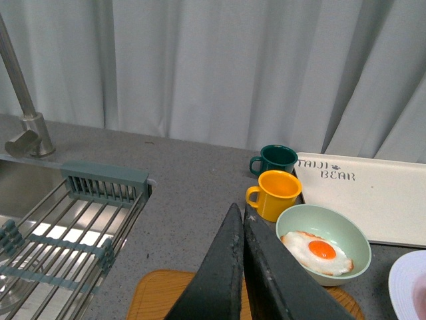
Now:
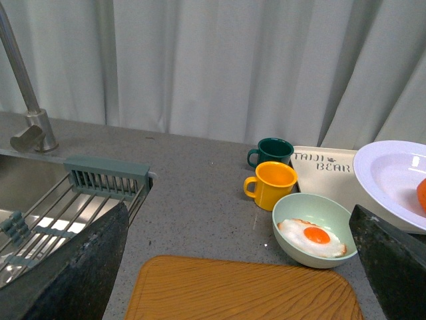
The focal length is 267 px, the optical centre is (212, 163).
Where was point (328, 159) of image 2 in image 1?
[332, 166]
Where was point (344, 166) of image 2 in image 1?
[349, 174]
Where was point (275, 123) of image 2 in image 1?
[278, 129]
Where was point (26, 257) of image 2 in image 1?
[20, 266]
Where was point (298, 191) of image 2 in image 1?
[302, 201]
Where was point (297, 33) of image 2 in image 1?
[302, 36]
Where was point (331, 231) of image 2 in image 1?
[337, 245]
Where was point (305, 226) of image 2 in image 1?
[309, 239]
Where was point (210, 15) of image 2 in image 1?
[212, 17]
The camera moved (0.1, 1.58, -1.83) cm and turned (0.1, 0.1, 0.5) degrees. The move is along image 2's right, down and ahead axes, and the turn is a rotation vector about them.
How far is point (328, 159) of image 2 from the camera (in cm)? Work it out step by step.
Match in image 1: (332, 166)
Lens distortion: small
With the camera's turn undone = (332, 166) rotated by (-0.1, -0.1, -0.5) degrees = (331, 165)
Shift in y = 165 - 159 = 6 px, too small to triangulate
Depth by eye ≈ 65.3 cm
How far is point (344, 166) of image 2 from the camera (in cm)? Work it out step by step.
Match in image 1: (349, 174)
Lens distortion: small
With the camera's turn undone = (349, 174) rotated by (-0.1, -0.1, -0.5) degrees = (349, 173)
Shift in y = 173 - 166 = 7 px, too small to triangulate
Depth by eye ≈ 62.9 cm
